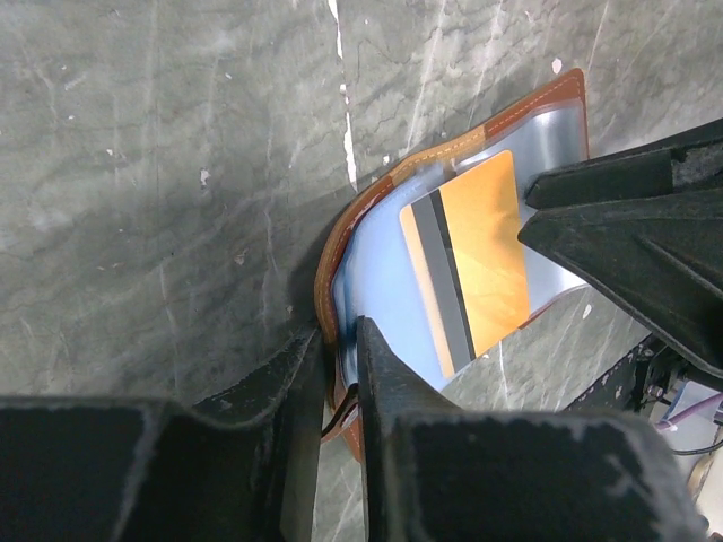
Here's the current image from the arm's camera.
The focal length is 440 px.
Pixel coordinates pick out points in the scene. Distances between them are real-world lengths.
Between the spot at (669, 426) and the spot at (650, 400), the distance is 11.9 cm.
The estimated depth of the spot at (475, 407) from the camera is 23.6 cm.
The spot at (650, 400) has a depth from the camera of 39.6 cm.
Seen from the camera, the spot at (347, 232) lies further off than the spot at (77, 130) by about 5.0 cm.
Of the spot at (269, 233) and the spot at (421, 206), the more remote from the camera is the spot at (421, 206).
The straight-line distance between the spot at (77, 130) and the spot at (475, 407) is 21.3 cm.
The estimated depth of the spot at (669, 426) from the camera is 47.5 cm.
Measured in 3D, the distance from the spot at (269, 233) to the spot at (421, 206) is 5.8 cm.
